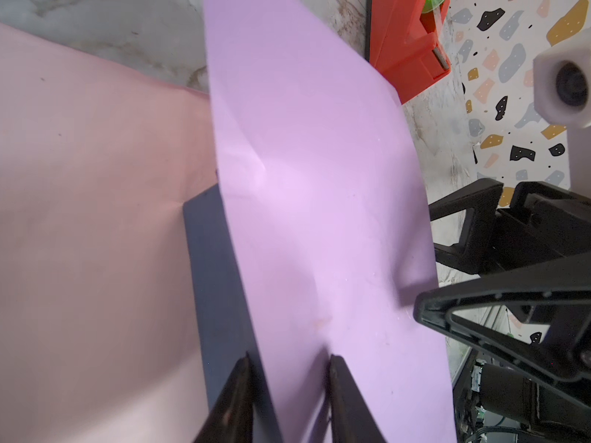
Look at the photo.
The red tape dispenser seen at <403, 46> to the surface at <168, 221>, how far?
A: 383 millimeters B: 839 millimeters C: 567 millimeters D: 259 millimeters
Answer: D: 259 millimeters
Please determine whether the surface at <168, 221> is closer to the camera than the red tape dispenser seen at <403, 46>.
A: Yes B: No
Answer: A: Yes
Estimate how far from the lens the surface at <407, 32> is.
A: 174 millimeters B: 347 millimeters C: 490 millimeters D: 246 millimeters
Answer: D: 246 millimeters
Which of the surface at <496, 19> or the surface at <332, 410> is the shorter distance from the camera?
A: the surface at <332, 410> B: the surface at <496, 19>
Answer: A: the surface at <332, 410>
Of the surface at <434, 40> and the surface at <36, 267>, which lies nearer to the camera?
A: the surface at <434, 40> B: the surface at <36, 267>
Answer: B: the surface at <36, 267>
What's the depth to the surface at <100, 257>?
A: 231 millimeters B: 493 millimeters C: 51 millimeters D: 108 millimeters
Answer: D: 108 millimeters
